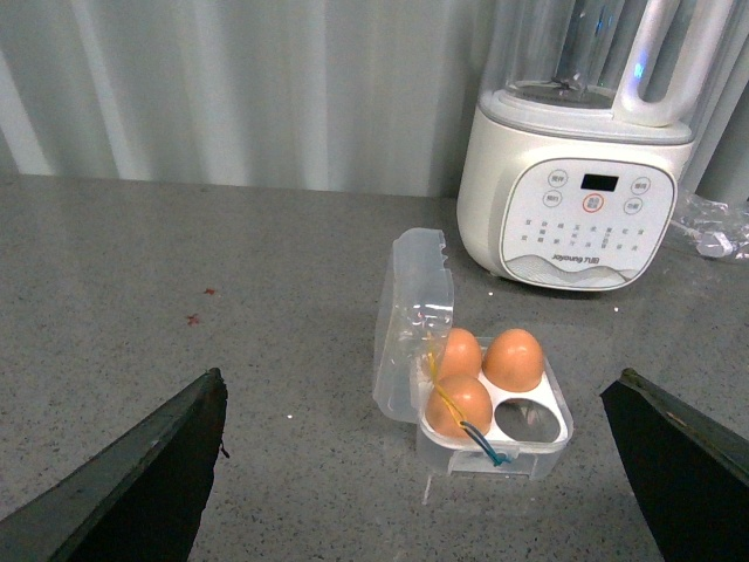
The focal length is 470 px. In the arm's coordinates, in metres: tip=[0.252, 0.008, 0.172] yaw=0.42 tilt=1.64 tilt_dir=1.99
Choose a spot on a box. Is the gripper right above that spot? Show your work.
Box: at (515, 450)
Going straight down, the gripper lands: below the image
Error right in the image ≈ 0.081 m
Error up in the image ≈ 0.125 m
Image right, in the arm's axes = (cos(yaw), sin(yaw)) = (cos(0.42), sin(0.42)) = (0.913, 0.408)
Image up, in the arm's axes = (-sin(yaw), cos(yaw)) = (-0.408, 0.913)
Move = error right · image right + error up · image up = 0.081 · (0.913, 0.408) + 0.125 · (-0.408, 0.913) = (0.023, 0.147) m
Target = tip + move = (0.252, 0.008) + (0.023, 0.147) = (0.275, 0.155) m
Length of the move = √(0.023² + 0.147²) = 0.149 m
Lined up (within 0.02 m)? 0.149 ≥ 0.02, so no
